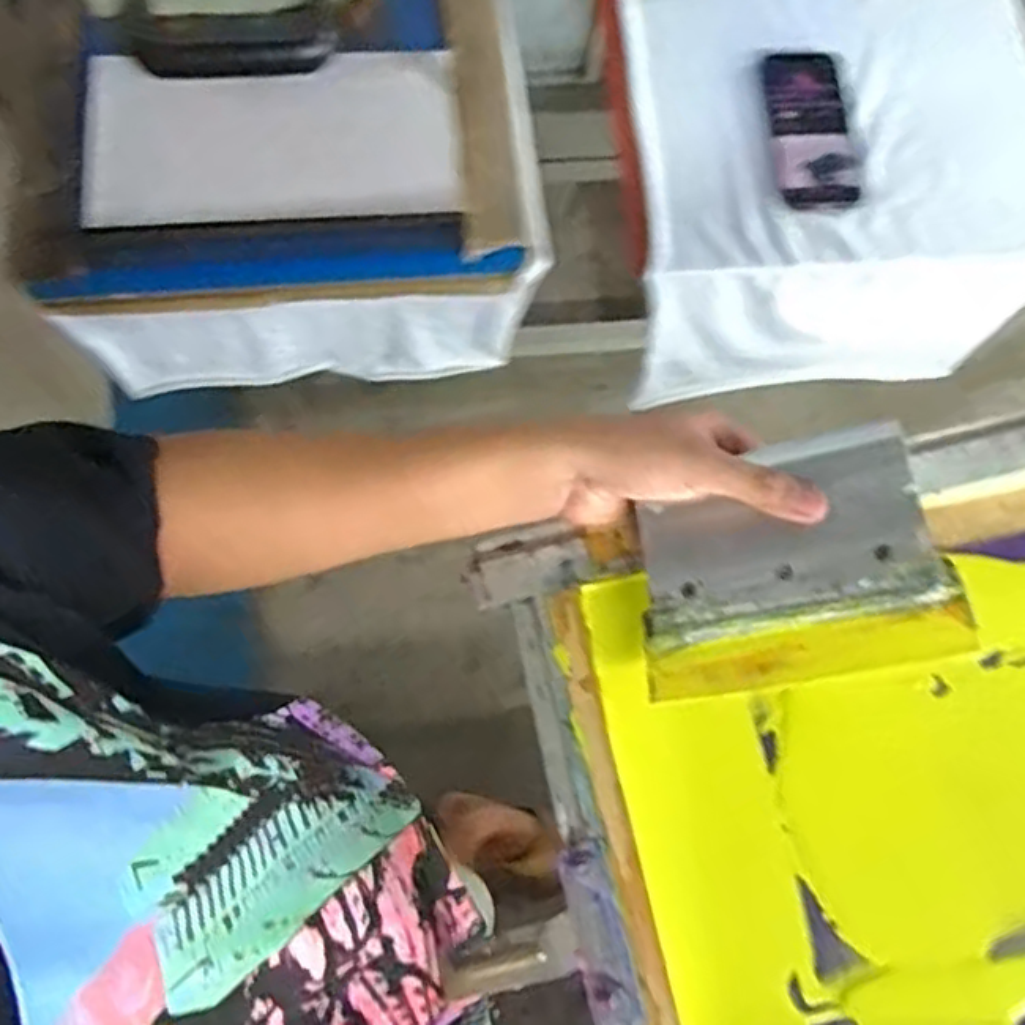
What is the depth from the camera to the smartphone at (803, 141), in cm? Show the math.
Edges: (799, 52), (821, 210)
True size across the view ~ 14.8 cm
Size in the image = sqrt((821 - 799)**2 + (210 - 52)**2) = 160 px
Focal length ~ 910 px
Distance = focal length * true size / size in the image = 910 * 14.8 / 160 = 84.2 cm
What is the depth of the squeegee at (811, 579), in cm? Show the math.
Edges: (645, 629), (955, 573)
True size across the view ~ 16.1 cm
Size in the image = sqrt((955 - 645)**2 + (629 - 573)**2) = 315 px
Distance = focal length * true size / size in the image = 910 * 16.1 / 315 = 46.5 cm
